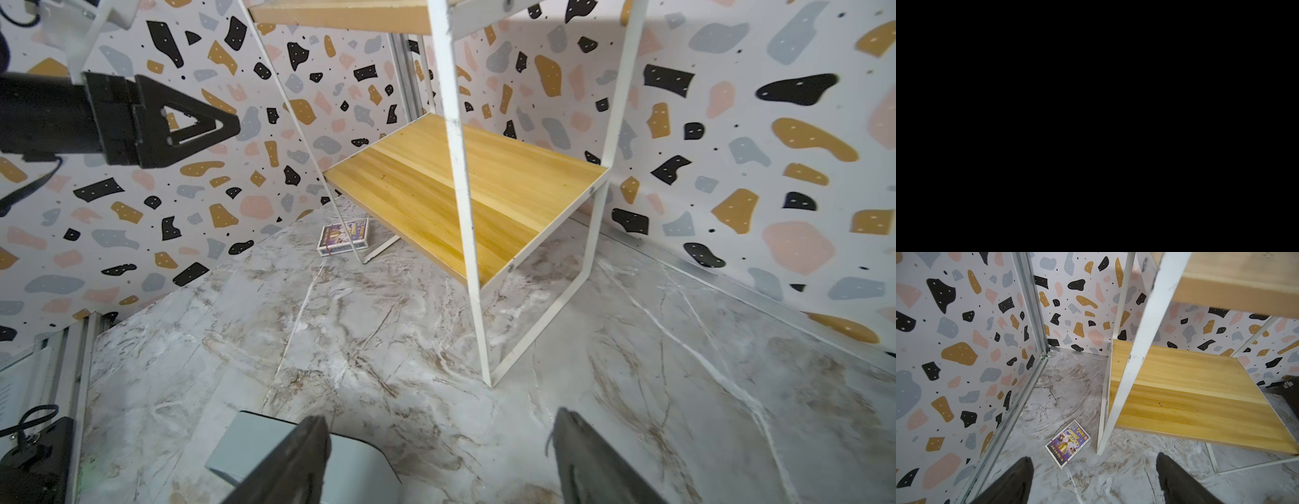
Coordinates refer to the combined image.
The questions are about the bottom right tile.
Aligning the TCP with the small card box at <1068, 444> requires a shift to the left.
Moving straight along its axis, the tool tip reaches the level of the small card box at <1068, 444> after 0.17 metres.
